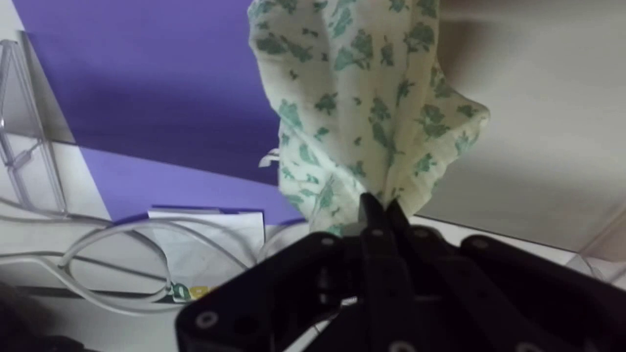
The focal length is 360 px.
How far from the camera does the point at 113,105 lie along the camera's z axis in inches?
12.78

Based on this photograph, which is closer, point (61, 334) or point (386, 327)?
point (386, 327)

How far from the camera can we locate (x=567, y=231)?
415mm

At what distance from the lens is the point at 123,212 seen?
398mm

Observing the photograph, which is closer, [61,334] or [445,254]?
[445,254]

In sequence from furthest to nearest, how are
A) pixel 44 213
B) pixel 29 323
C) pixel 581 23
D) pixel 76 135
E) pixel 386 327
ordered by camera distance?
pixel 29 323
pixel 44 213
pixel 76 135
pixel 581 23
pixel 386 327

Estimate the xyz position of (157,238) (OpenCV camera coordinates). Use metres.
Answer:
(-0.180, 0.069, 0.409)

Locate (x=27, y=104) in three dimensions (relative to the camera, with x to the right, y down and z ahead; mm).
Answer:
(-251, -64, 313)

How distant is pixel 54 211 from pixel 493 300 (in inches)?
17.65

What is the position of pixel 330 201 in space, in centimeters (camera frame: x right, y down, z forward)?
(0.8, 1.1, 16.8)

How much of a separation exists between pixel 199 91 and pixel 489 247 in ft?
0.892

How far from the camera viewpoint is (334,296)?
124mm

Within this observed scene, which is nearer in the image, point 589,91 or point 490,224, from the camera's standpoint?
point 589,91

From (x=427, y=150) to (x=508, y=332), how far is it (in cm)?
10.1

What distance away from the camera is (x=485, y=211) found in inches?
15.65

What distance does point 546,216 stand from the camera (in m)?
0.402

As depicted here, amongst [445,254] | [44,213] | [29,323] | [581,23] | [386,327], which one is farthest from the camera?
[29,323]

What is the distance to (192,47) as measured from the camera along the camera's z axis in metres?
0.293

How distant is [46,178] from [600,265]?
0.607 m

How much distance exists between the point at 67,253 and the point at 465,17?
48.6 centimetres

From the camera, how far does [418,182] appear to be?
16.4 cm

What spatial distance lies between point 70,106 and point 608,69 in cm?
47.1

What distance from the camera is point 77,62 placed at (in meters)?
0.302
